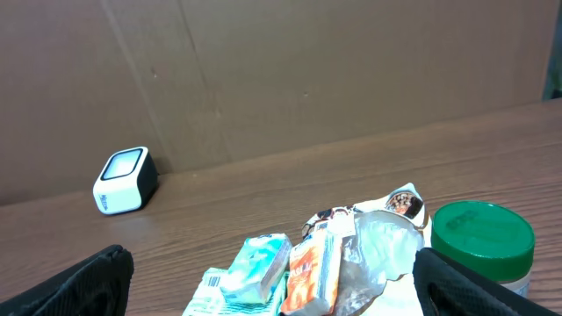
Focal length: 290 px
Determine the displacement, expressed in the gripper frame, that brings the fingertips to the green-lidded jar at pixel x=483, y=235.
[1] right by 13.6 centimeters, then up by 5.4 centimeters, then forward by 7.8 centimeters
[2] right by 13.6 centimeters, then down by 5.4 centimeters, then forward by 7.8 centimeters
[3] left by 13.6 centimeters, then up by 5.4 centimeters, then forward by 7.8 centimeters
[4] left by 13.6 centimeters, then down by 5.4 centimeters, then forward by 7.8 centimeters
2
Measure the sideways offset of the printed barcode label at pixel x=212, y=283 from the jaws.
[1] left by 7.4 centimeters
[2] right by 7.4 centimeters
1
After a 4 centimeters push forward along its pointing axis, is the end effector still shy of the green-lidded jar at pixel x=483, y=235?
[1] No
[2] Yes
2
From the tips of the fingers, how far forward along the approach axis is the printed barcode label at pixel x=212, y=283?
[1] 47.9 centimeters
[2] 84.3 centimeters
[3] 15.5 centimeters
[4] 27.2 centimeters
3
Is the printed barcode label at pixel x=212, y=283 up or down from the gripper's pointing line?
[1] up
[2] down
2
